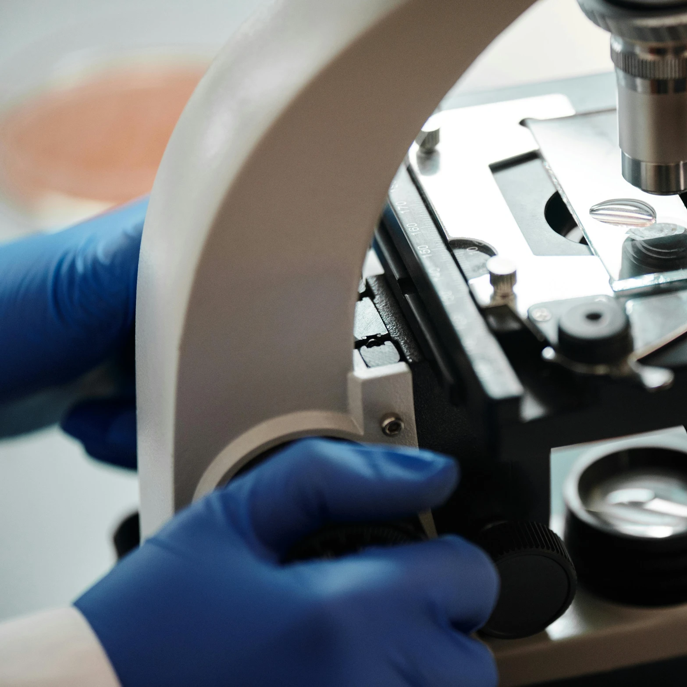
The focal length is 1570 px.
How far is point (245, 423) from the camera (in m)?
0.355
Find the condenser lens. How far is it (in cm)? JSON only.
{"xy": [648, 503], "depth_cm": 42.6}
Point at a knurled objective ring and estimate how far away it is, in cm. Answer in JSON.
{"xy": [662, 60], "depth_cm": 32.6}
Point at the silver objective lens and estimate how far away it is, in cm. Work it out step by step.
Position in the image: (664, 113)
Edge pixels: (660, 43), (668, 193)
Size in the image = √((668 − 660)² + (193 − 43)²) = 150 px
Actual size ≈ 3.3 cm
Distance from the camera = focal length × actual size ÷ size in the image = 1570 × 3.3 ÷ 150 = 34.5 cm
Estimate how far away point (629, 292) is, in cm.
35.7
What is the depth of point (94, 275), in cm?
44.2
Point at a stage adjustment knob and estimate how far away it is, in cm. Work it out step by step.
Position in the image: (527, 578)
Edge pixels: (525, 520), (529, 635)
Size in the image = √((529 − 525)² + (635 − 520)²) = 115 px
Actual size ≈ 2.7 cm
Distance from the camera = focal length × actual size ÷ size in the image = 1570 × 2.7 ÷ 115 = 36.9 cm
